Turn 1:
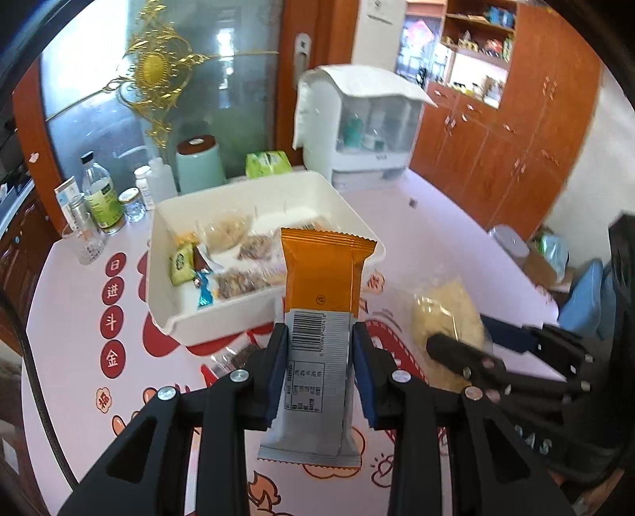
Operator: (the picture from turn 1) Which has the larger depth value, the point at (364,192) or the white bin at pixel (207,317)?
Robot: The point at (364,192).
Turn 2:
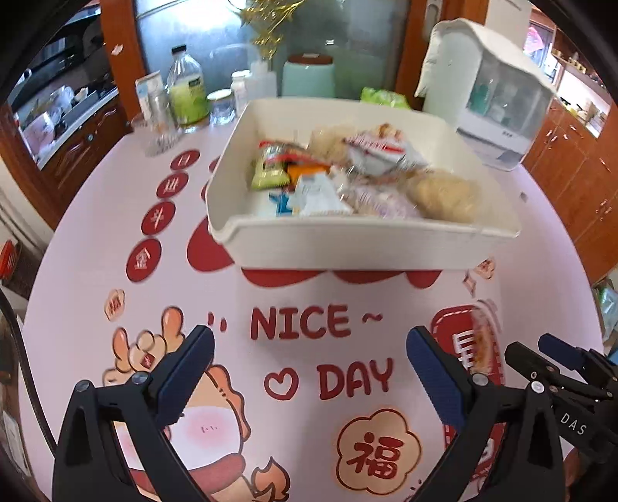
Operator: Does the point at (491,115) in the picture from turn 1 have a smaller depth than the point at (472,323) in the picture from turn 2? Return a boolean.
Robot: False
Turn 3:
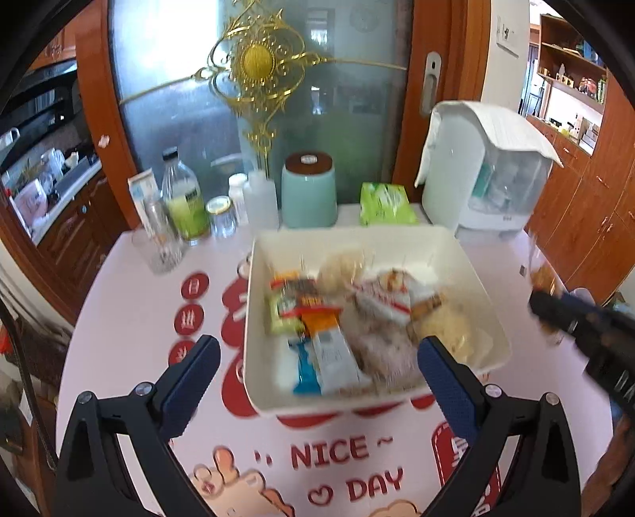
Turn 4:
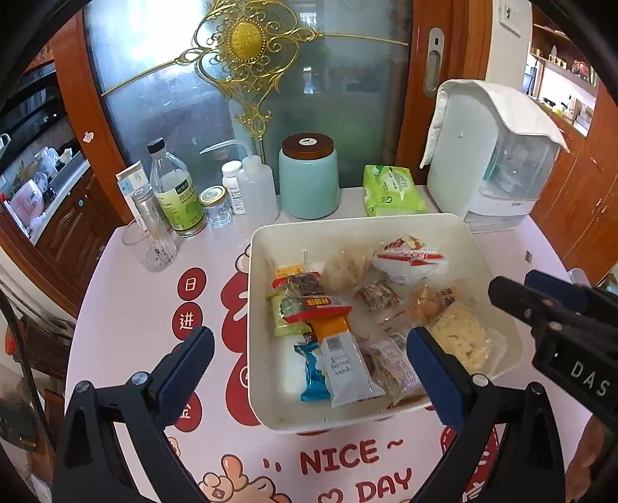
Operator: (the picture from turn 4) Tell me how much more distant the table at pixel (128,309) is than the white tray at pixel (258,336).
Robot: 84 mm.
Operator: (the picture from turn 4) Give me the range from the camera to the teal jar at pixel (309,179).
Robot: 368 mm.
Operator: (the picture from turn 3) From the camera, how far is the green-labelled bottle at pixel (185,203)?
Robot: 388 mm.
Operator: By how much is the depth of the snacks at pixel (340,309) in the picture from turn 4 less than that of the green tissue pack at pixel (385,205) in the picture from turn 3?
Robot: 143 mm.
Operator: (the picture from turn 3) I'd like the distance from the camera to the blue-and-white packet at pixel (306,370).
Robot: 280 mm.
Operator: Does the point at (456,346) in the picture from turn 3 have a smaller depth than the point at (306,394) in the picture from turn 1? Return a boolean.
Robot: False
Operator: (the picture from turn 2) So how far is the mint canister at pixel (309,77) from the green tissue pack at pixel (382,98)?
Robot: 139 mm.
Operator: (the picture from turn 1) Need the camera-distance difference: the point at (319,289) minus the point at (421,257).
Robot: -333 mm.
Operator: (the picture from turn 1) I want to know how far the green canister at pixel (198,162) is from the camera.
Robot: 422 mm.
